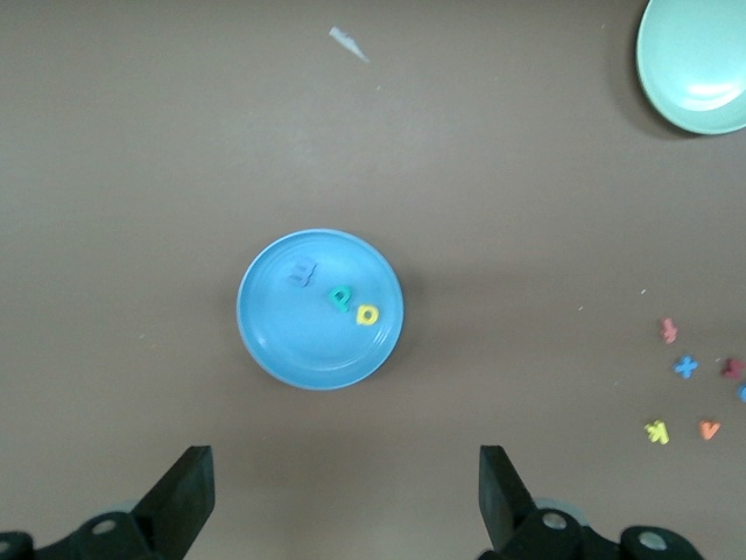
> How wide does the blue plate seen at (319, 306) measure in meters?
0.197 m.
> Say the depth of the blue plate seen at (319, 306). Give it in meters.
0.558 m.
